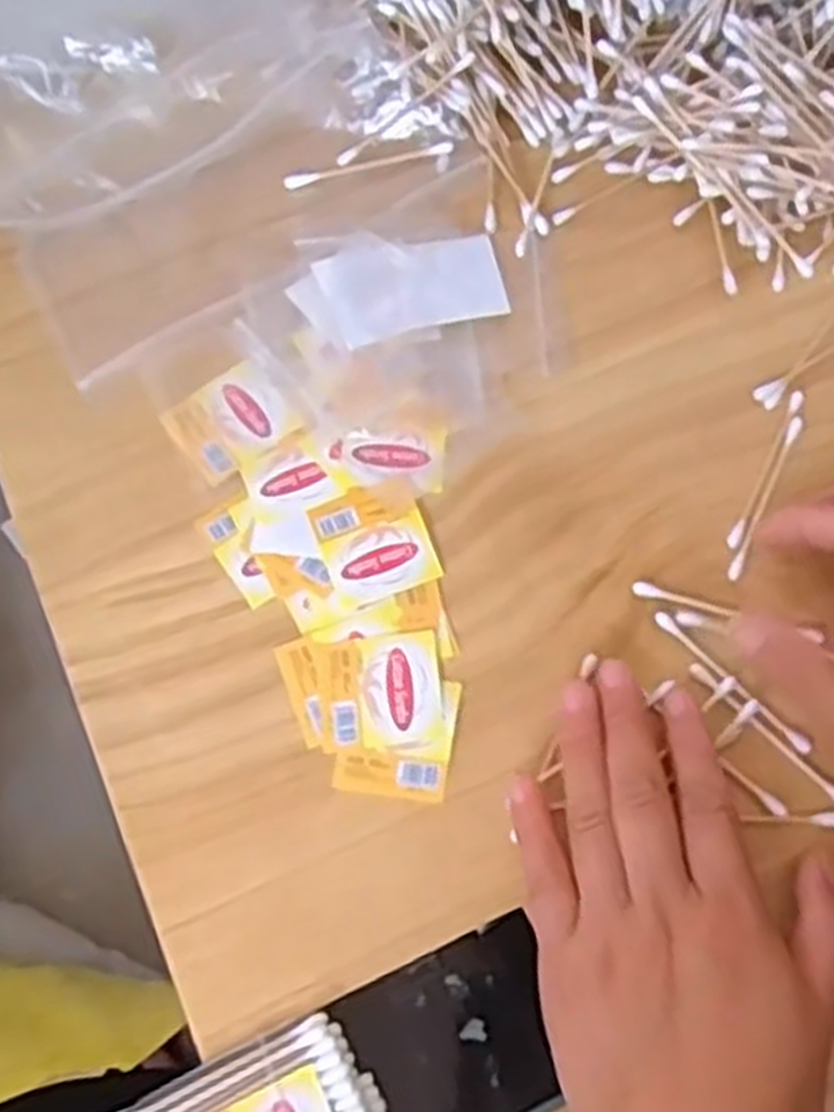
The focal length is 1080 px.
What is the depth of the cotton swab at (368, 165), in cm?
45.3
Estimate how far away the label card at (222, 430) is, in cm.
41.6
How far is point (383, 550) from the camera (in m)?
0.40
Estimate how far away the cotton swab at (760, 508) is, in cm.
40.8
